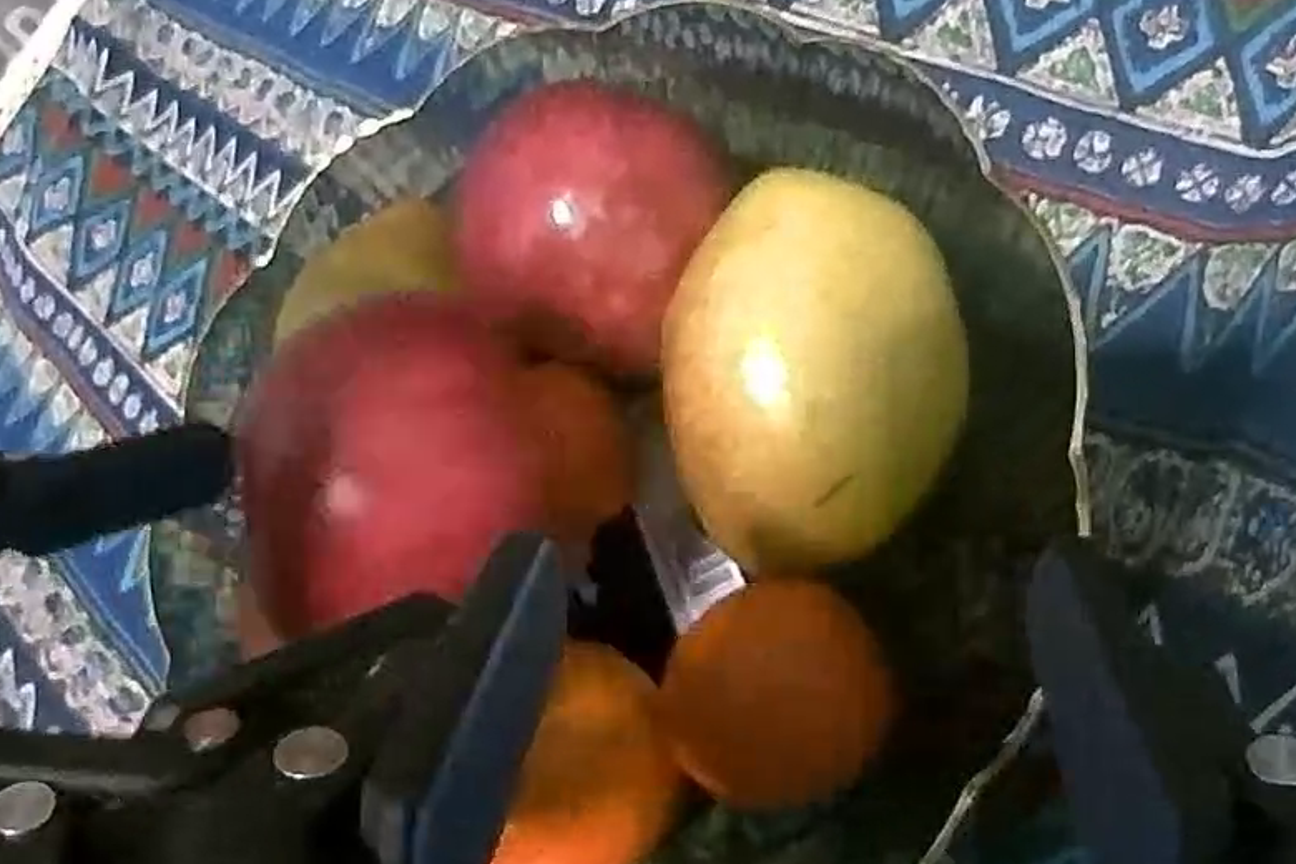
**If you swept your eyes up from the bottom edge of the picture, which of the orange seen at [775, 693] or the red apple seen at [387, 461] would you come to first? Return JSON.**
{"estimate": "the orange"}

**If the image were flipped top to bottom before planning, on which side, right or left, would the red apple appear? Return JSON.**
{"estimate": "left"}

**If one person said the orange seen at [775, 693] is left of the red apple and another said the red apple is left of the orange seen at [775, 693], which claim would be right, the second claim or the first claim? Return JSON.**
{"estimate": "the second claim"}

